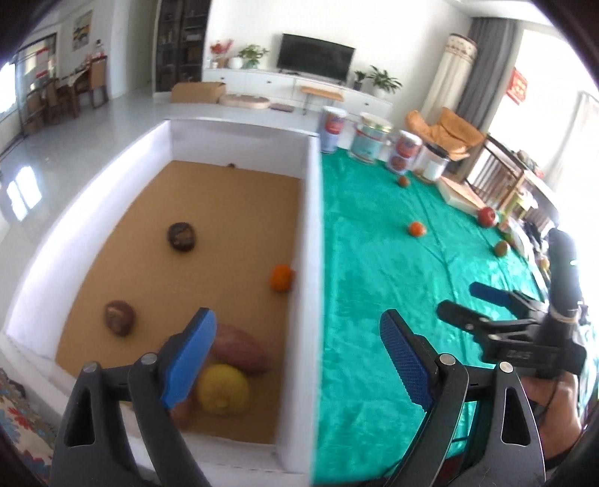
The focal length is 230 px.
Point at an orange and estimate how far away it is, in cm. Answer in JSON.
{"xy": [281, 278], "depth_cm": 27.3}
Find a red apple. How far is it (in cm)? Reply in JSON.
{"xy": [487, 218], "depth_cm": 49.6}
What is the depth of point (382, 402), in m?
0.211
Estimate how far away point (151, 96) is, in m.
2.328
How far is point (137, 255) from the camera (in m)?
0.264
